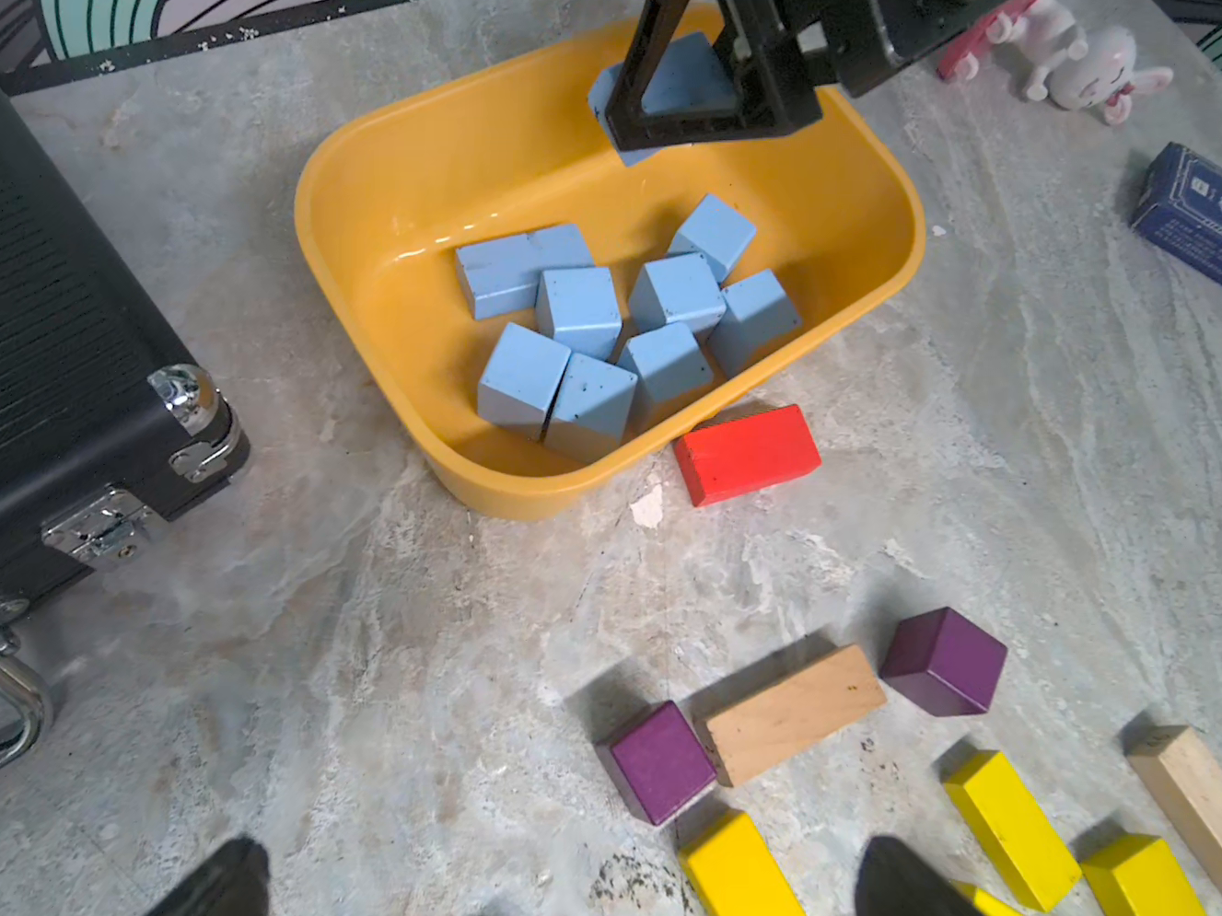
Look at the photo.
Query: How much jaw opening does the red wooden brick require?
1. 19 mm 2. 31 mm
Result: 2
Query: Give me the depth of the red wooden brick.
1. 279 mm 2. 593 mm 3. 131 mm
Result: 1
Query: I need the length of the red wooden brick.
1. 38 mm 2. 63 mm
Result: 2
Query: Estimate the camera's range to the yellow plastic tub.
1. 36 mm 2. 137 mm 3. 268 mm 4. 70 mm
Result: 3
